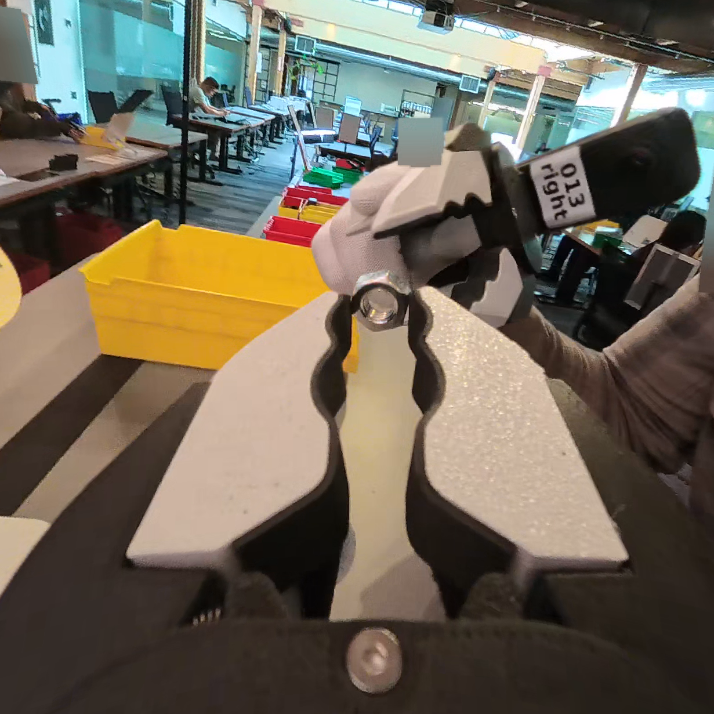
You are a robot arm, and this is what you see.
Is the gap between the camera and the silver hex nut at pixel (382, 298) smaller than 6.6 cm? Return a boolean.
false
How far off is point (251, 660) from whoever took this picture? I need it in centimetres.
5.1 cm
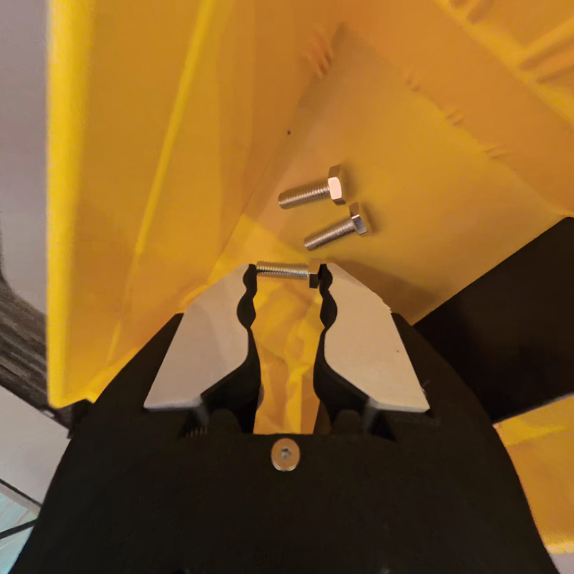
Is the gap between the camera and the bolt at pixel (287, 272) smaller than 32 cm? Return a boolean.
true
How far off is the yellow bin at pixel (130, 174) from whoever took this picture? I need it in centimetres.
6.5 cm
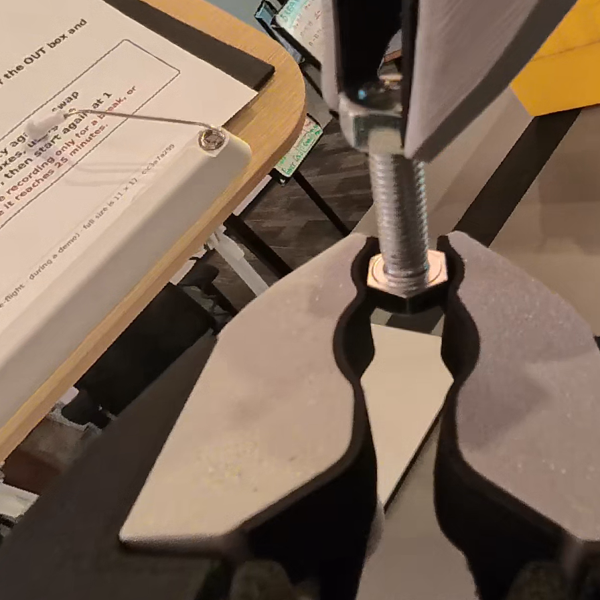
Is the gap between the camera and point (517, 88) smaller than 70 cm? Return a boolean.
true
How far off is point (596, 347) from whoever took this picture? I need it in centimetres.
8.2 cm
